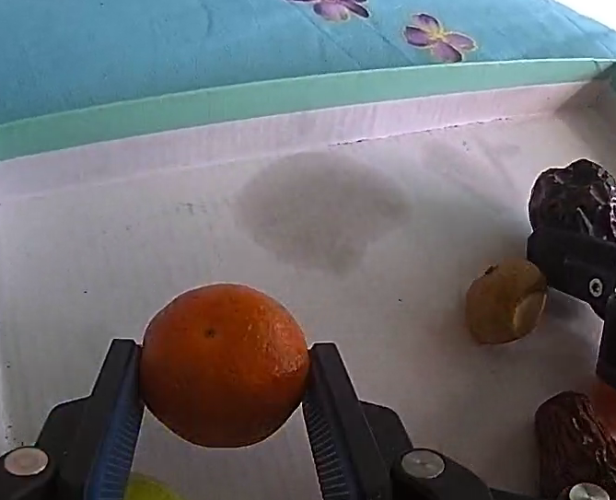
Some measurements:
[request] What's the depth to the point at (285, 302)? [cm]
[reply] That's 16.6cm.
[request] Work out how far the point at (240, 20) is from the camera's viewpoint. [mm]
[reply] 255mm or so.
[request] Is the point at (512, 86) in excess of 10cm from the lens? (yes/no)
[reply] yes
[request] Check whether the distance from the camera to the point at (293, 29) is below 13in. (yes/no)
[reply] yes
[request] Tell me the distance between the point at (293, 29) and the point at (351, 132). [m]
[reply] Just about 0.081m.
